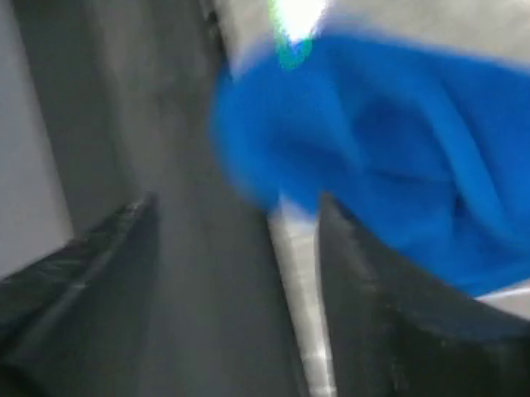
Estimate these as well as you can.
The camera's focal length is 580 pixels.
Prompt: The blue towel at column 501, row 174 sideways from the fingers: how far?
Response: right 4.6 inches

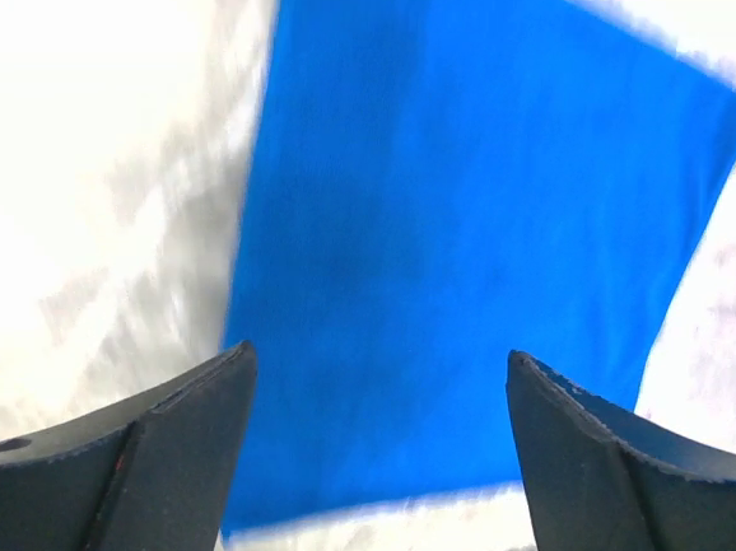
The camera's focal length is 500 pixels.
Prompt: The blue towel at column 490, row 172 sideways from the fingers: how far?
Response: right 2.0 inches

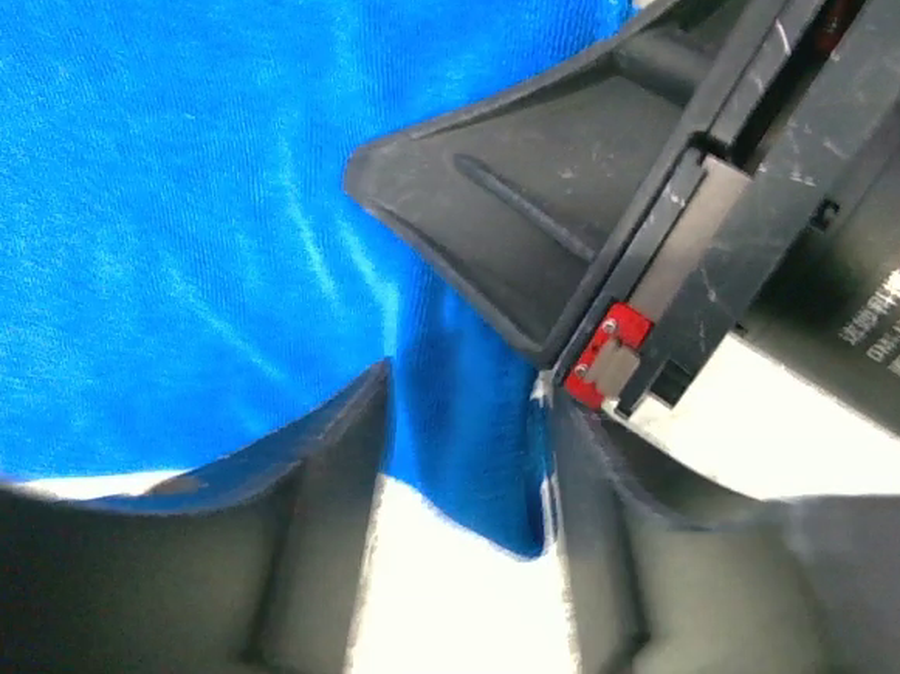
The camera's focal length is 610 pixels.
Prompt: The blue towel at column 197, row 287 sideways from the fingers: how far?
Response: left 3.4 inches

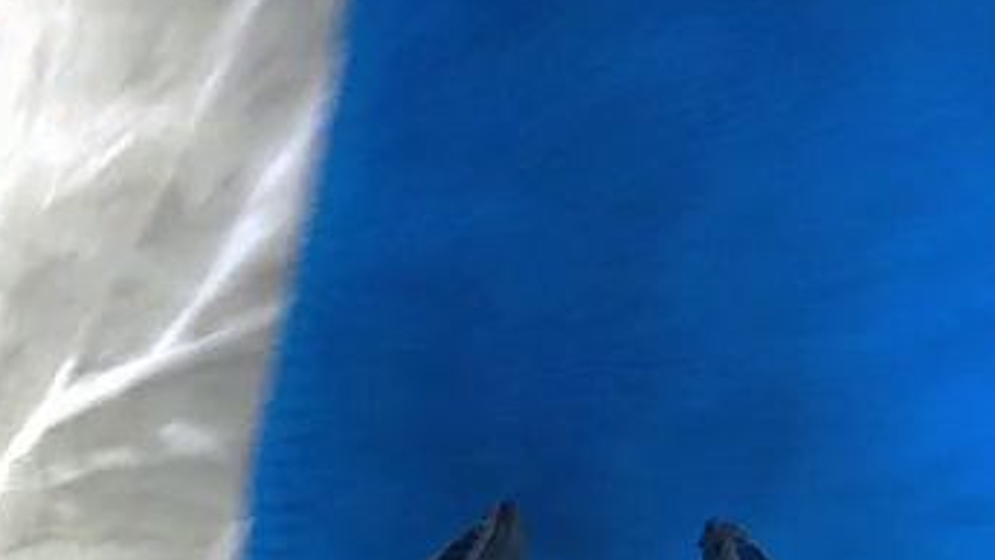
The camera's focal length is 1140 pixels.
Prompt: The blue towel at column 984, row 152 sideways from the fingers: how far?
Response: right 2.1 inches

